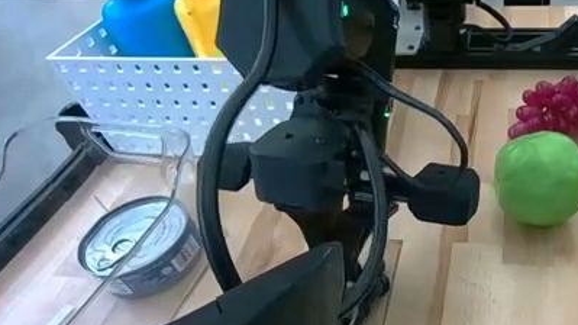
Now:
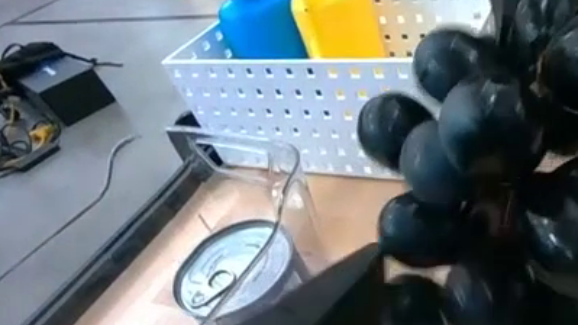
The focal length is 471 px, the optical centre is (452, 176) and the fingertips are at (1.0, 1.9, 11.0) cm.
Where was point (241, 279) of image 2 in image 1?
[141, 244]
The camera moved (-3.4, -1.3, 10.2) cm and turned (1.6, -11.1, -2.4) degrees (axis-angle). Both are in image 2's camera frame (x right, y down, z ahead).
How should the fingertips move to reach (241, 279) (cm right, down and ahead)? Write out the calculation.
Match in image 1: (141, 244)
Lens distortion: small
Without the rotation = (141, 244) rotated by (-1.6, 11.1, 2.4) degrees = (255, 240)
Parallax in y = 240 − 279 = -39 px
Pixels from centre = 240 − 176 = 64 px
Depth = (focal length × move down − pixels from centre × move ahead) ÷ parallax = (471 × (-1.3) − 64 × 10.2) ÷ (-39) = (-612.3 − 652.8) ÷ (-39) = -1265.1 ÷ (-39) = 32.4 cm
Right of the camera = (x − centre x) × depth ÷ focal length = (241 − 452) × 32.4 ÷ 471 = -14.5 cm
Down from the camera = (y − centre y) × depth ÷ focal length = (279 − 176) × 32.4 ÷ 471 = 7.1 cm
Offset = (right, down, depth) − fingertips = (-14.5, 7.1, 32.4) − (1.0, 1.9, 11.0) = (-15.5, 5.2, 21.4) cm
Would closing now pinch that exact spot? no
